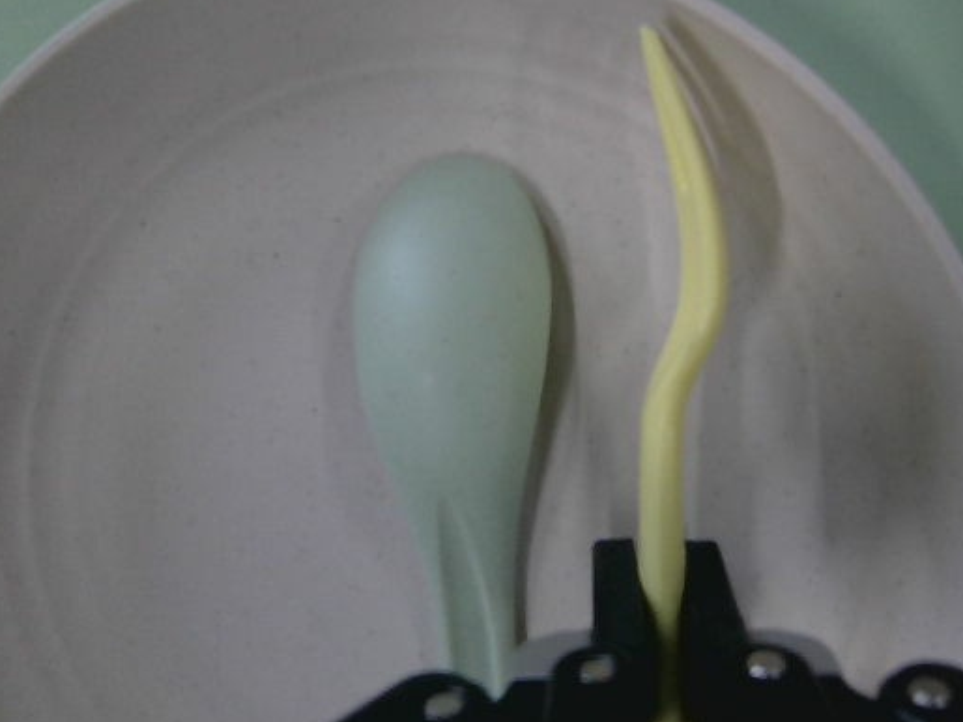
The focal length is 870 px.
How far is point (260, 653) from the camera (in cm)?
16.9
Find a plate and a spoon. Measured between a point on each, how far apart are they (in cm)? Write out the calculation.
Plate: pixel (202, 558), depth ≈ 17.0 cm
Spoon: pixel (451, 277), depth ≈ 15.1 cm
Difference across the image ≈ 7.5 cm
Depth difference = 17.0 − 15.1 = 1.9 cm
Distance = √(difference across the image² + depth difference²) = √(7.5² + 1.9²) = 7.7 cm
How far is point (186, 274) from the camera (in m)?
0.167
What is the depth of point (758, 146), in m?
0.146
